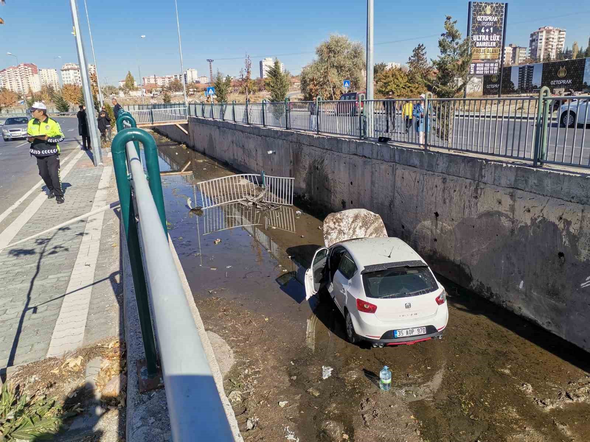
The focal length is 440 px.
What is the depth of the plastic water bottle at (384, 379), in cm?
560.5
